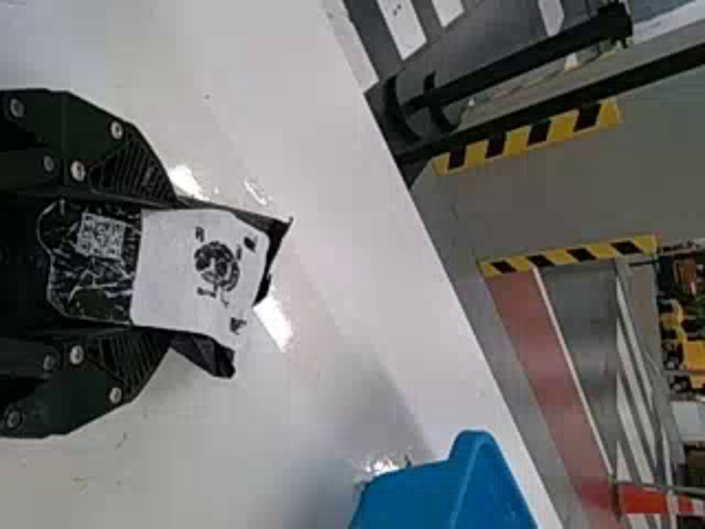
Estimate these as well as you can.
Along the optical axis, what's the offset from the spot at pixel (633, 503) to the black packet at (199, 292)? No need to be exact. -3.8 metres
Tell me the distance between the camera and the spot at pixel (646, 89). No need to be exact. 1.9 metres
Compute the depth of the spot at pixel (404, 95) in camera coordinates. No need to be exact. 2.2 metres
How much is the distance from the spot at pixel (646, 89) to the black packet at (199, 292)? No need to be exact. 2.2 metres
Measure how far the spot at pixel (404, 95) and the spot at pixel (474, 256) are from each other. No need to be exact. 0.9 metres
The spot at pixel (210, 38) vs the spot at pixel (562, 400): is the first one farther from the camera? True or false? False
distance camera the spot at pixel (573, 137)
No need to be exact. 2.1 metres
